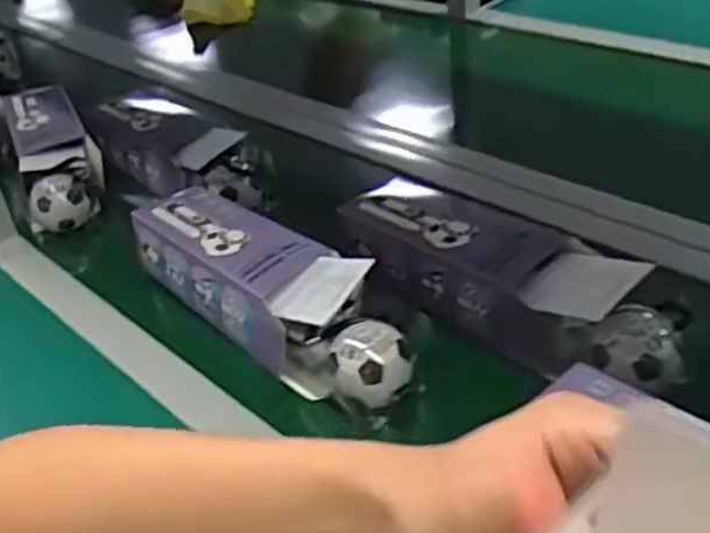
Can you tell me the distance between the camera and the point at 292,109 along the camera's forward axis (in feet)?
3.740

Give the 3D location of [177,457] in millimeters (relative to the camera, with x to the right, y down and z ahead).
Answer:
(-81, 87, 364)

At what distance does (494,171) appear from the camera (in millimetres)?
934

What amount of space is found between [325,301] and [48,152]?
1.496 feet

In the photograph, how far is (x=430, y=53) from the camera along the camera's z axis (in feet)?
4.682

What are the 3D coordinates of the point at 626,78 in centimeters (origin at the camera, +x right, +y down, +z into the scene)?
(38.6, -26.8, 115.9)

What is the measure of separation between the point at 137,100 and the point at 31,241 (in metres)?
0.317

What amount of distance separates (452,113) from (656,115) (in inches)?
11.80

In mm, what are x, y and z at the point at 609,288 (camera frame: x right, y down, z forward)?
(180, 15, 574)

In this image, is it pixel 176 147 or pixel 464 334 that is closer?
pixel 464 334

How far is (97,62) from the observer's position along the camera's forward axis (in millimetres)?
1360

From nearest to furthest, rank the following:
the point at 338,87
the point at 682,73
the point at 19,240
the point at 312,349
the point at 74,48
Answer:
the point at 312,349 < the point at 19,240 < the point at 682,73 < the point at 74,48 < the point at 338,87

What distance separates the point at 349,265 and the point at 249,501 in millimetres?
319

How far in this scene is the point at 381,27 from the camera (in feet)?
4.523

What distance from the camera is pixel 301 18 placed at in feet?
5.172

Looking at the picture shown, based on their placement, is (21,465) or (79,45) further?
(79,45)

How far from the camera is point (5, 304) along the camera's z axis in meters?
0.758

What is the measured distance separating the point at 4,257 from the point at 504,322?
54.0 centimetres

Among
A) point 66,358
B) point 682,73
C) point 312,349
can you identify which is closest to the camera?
point 312,349

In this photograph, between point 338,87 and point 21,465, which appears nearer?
point 21,465

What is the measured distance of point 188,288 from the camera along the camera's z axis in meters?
0.712

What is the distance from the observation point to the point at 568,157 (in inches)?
49.81

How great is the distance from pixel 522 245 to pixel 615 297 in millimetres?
92
